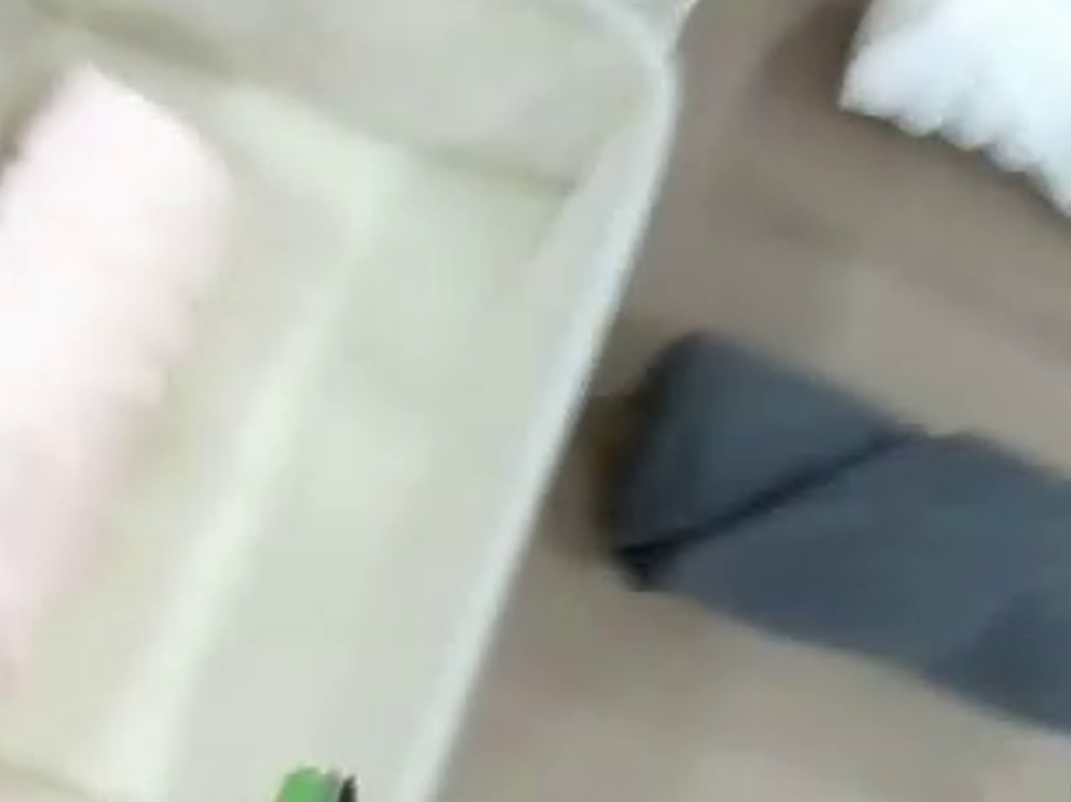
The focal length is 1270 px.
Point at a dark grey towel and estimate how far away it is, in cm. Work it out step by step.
Location: (778, 502)
Edge pixels: (873, 656), (951, 438)
Span in pixels = √((951 - 873)² + (656 - 438)²) = 232 px
True span ≈ 7.4 cm
Depth = focal length × true span / span in pixels = 1270 × 7.4 / 232 = 40.5 cm
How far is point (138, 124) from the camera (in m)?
0.334
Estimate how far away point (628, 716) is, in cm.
43.3
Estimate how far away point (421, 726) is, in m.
0.287
